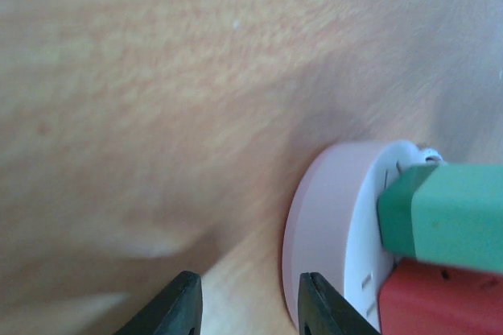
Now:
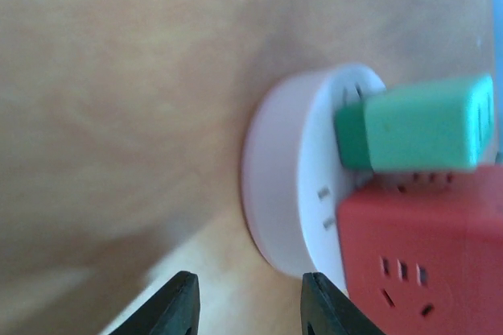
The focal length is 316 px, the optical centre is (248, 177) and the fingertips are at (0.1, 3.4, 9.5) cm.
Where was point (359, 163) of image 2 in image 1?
[402, 250]
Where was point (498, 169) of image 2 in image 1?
out of view
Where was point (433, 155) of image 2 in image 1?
[485, 259]
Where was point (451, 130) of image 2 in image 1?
out of view
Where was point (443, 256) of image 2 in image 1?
out of view
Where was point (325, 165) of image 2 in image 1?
[368, 250]
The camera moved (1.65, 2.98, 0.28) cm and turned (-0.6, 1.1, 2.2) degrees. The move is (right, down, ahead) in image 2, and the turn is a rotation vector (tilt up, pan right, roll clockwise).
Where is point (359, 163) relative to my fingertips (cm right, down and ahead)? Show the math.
Match in image 1: (402, 250)
Lens distortion: small
With the camera's turn undone = (402, 250) rotated by (0.6, -1.1, -2.2) degrees = (397, 240)
Shift in y = 240 - 163 = 77 px
Pixels from centre = 240 - 177 = 63 px
Depth = (focal length × move down - pixels from centre × move ahead) / shift = (316 × 2.98 - 63 × 0.28) / 77 = (941.68 - 17.64) / 77 = 924.04 / 77 = 12.0 cm
Right of the camera = (x - centre x) × depth / focal length = (359 - 248) × 12.0 / 316 = 4.2 cm
Down from the camera = (y - centre y) × depth / focal length = (163 - 177) × 12.0 / 316 = -0.5 cm
From the fingertips = (right, down, depth) - fingertips = (4.2, -0.5, 12.0) - (0.1, 3.4, 9.5) = (4.1, -3.9, 2.5) cm
Is that point where the fingertips would close? no
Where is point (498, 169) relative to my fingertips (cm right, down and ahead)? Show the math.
Match in image 1: out of view, so can't triangulate
Estimated depth ≈ 12.1 cm
Right of the camera = (x - centre x) × depth / focal length = (498 - 248) × 12.1 / 316 = 9.6 cm
Down from the camera = (y - centre y) × depth / focal length = (169 - 177) × 12.1 / 316 = -0.3 cm
From the fingertips = (right, down, depth) - fingertips = (9.6, -0.3, 12.1) - (0.1, 3.4, 9.5) = (9.5, -3.7, 2.6) cm
Is that point where the fingertips would close? no
